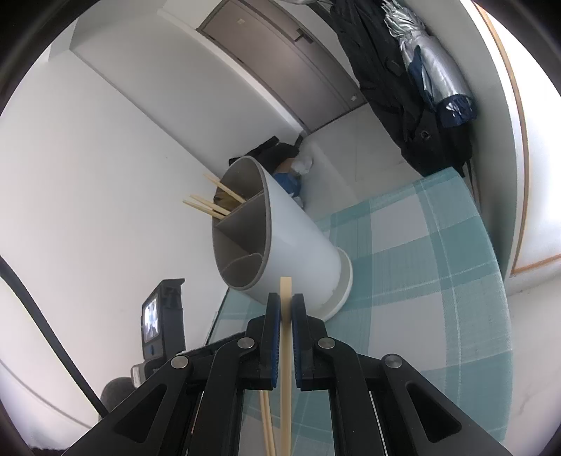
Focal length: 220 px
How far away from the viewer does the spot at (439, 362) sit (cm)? About 12.3 centimetres
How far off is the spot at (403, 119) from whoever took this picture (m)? About 0.304 metres
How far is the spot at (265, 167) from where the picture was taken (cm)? About 127.2 centimetres
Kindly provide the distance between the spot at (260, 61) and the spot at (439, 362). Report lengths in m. About 2.653 metres
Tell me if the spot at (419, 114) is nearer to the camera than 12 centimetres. No
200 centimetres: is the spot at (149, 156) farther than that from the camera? No
